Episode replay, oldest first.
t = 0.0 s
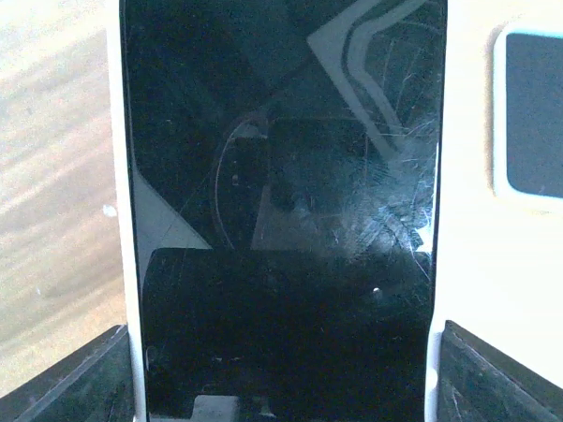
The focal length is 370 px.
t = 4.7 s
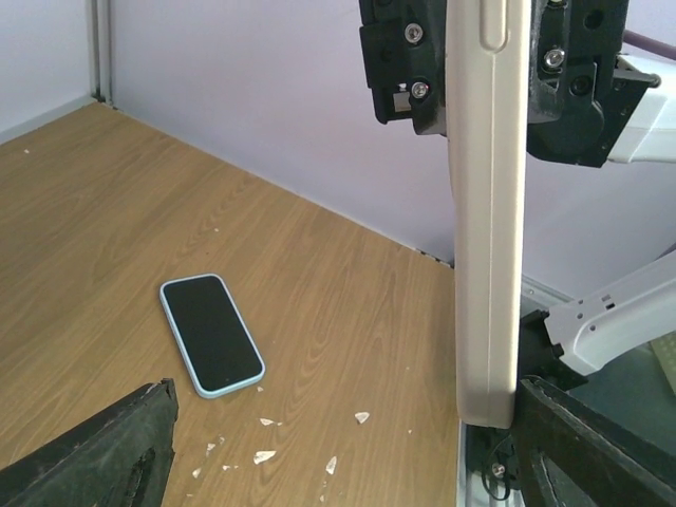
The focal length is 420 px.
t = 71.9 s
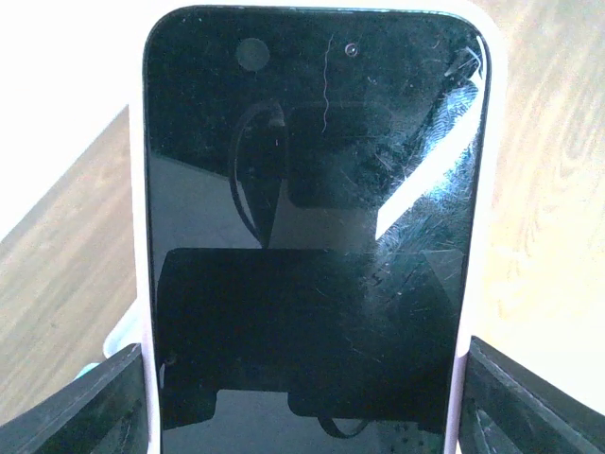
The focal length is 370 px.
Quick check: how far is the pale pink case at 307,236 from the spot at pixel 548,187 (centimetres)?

Around 35.5 centimetres.

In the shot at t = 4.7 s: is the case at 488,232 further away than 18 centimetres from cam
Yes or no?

no

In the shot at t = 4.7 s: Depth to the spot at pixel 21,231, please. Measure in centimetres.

That's 47.7 centimetres.

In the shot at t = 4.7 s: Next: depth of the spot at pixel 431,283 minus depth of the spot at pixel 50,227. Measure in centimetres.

17.8 centimetres farther.

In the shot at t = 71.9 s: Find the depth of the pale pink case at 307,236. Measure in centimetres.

It's roughly 7.8 centimetres from the lens.

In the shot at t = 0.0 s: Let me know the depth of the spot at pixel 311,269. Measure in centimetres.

8.1 centimetres.

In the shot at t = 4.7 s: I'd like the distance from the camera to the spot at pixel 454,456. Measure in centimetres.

Looks like 47.2 centimetres.

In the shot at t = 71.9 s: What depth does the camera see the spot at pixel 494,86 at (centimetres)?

I'd say 7.1 centimetres.

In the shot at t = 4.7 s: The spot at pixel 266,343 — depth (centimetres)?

The camera is 48.9 centimetres from the spot at pixel 266,343.

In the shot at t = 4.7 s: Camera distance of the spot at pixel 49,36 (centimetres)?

It's about 59.5 centimetres away.

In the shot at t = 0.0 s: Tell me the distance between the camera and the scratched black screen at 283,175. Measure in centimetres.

I'd say 7.9 centimetres.

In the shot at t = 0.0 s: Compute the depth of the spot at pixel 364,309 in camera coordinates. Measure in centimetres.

Depth: 8.2 centimetres.

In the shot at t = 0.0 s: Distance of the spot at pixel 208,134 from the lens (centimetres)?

It's about 7.9 centimetres away.

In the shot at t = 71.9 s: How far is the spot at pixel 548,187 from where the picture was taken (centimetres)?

Estimated at 34.4 centimetres.

